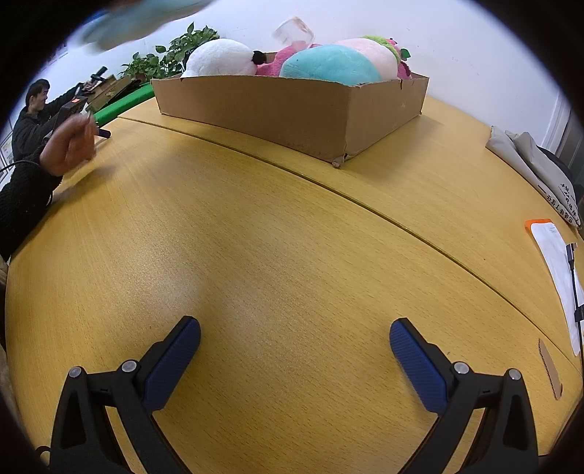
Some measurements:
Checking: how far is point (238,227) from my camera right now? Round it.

16 centimeters.

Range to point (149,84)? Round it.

110 centimeters.

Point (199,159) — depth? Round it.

23 centimeters.

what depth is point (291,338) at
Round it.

11 centimeters.

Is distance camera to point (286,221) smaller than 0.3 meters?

Yes.

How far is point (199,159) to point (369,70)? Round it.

21 centimeters.

